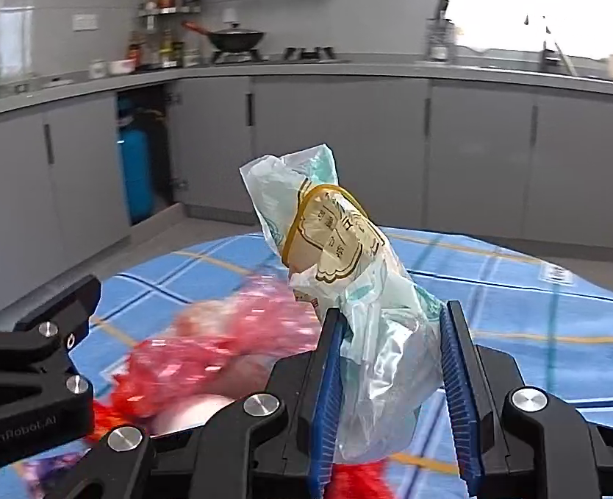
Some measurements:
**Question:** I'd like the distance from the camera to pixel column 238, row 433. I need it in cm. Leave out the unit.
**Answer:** 7.6

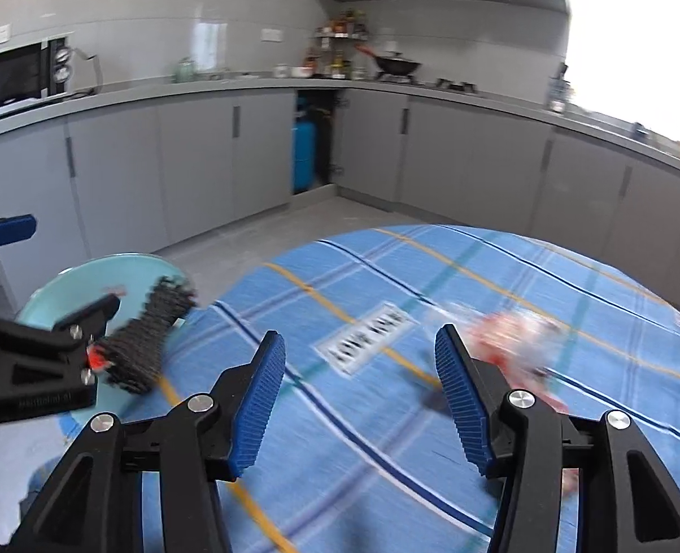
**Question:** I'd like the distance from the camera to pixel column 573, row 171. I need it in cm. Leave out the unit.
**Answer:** 136.3

